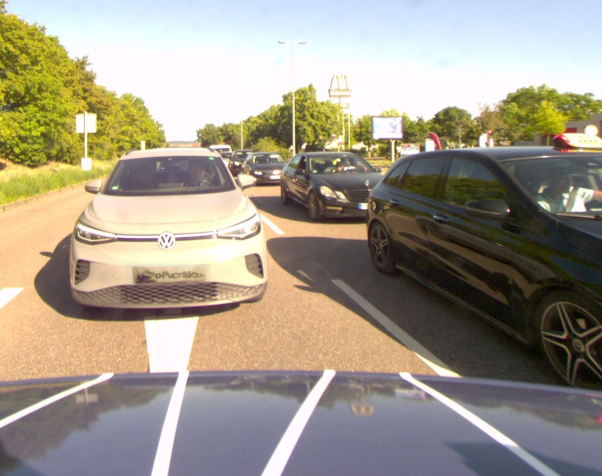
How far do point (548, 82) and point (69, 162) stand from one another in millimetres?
73237

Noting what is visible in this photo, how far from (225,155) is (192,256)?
102ft

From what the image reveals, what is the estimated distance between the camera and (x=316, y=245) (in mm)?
7969

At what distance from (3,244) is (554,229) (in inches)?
330

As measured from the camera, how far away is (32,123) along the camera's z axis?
23.9 metres

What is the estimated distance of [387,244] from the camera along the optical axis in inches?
222

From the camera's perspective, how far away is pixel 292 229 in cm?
939

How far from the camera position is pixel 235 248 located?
4.02 metres

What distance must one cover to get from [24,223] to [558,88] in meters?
77.6

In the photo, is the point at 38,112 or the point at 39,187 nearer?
the point at 39,187

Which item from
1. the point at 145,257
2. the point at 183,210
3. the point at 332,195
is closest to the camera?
the point at 145,257

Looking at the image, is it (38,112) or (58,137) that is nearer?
(38,112)

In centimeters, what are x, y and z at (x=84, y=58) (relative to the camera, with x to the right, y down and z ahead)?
(-2216, -1820, 3848)

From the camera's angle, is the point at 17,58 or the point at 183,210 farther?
the point at 17,58

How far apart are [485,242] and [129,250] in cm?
273

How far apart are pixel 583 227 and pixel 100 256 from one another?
174 inches

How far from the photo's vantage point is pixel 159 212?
13.5ft

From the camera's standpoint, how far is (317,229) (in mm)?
9474

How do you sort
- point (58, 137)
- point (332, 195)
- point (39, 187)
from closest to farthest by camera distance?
point (332, 195) < point (39, 187) < point (58, 137)

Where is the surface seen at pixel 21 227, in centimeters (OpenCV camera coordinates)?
(-675, -10, 928)

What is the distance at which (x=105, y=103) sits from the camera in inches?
1517

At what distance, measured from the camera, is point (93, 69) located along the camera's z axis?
128ft

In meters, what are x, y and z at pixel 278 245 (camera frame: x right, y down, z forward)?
(-0.48, 0.12, 7.89)
